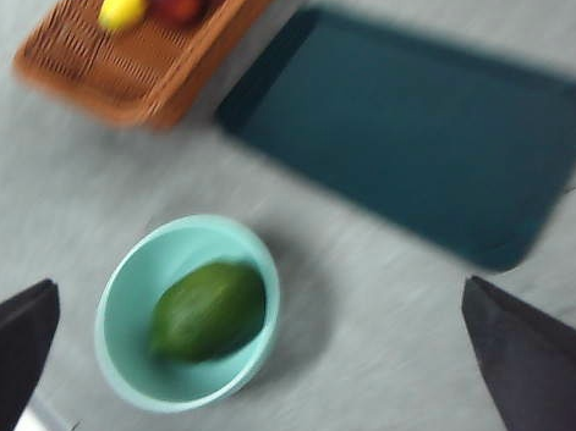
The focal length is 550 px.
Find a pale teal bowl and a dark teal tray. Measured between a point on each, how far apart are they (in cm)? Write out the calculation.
Pale teal bowl: pixel (133, 314), depth ~ 37.4 cm
Dark teal tray: pixel (416, 131), depth ~ 42.1 cm
Offset across the image ~ 24.1 cm
Depth offset = 42.1 - 37.4 = 4.7 cm
Distance = sqrt(offset across the image**2 + depth offset**2) = sqrt(24.1**2 + 4.7**2) = 24.6 cm
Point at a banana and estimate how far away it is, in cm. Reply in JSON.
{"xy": [124, 1], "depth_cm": 55.0}
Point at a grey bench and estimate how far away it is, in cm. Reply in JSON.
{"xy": [6, 153], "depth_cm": 55.5}
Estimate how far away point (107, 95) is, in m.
0.540
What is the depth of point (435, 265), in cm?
36.7
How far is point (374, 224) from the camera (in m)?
0.395
